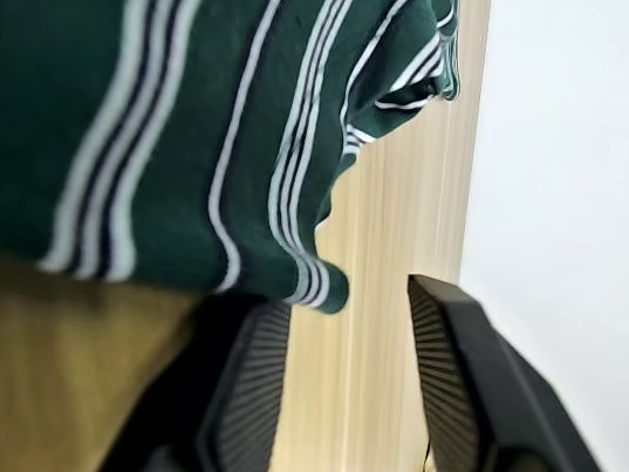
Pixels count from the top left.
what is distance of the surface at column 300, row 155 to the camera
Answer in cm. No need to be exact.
approximately 10 cm
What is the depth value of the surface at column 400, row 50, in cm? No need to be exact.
approximately 13 cm
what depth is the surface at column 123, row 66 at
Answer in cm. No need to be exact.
approximately 5 cm
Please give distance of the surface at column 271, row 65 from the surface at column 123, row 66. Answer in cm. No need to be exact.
approximately 4 cm
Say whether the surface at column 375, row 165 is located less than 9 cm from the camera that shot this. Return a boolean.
false
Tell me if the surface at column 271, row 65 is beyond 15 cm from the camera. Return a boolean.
false
